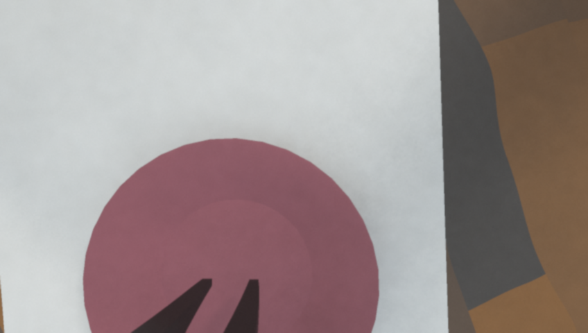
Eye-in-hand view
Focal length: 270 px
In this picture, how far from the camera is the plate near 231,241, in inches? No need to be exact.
6 inches.
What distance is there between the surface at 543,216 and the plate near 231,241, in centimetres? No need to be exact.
19 centimetres.
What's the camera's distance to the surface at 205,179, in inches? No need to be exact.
6 inches.
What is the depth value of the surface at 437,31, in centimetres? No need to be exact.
16 centimetres.
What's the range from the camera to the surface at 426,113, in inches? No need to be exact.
6 inches.
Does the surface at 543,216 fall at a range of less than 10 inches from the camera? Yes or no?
Yes.
